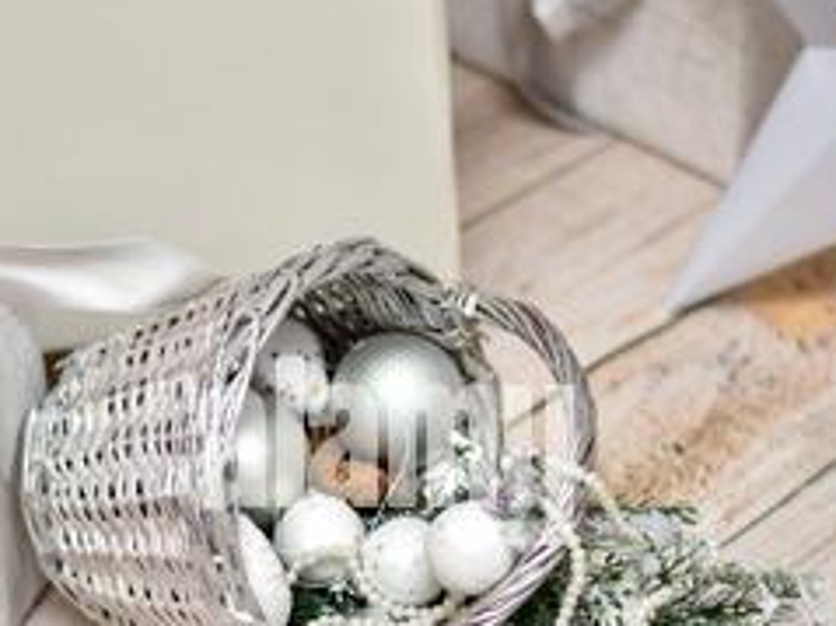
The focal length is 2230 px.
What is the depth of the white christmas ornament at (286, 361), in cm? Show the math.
Opposite edges: (297, 319), (298, 412)
Actual span: about 5.1 cm
Span in pixels = sqrt((298 - 297)^2 + (412 - 319)^2) = 93 px
Distance from the camera = focal length * actual span / span in pixels = 2230 * 5.1 / 93 = 122.3 cm
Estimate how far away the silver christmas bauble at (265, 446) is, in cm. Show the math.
Opposite edges: (274, 394), (262, 519)
Actual span: about 6.6 cm
Span in pixels = sqrt((274 - 262)^2 + (519 - 394)^2) = 126 px
Distance from the camera = focal length * actual span / span in pixels = 2230 * 6.6 / 126 = 116.8 cm
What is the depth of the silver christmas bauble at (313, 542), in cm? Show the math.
Opposite edges: (317, 491), (317, 583)
Actual span: about 4.8 cm
Span in pixels = 583 - 491 = 92 px
Distance from the camera = focal length * actual span / span in pixels = 2230 * 4.8 / 92 = 116.3 cm
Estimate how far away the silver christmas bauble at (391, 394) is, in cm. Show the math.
Opposite edges: (395, 332), (395, 473)
Actual span: about 7.6 cm
Span in pixels = 473 - 332 = 141 px
Distance from the camera = focal length * actual span / span in pixels = 2230 * 7.6 / 141 = 120.2 cm
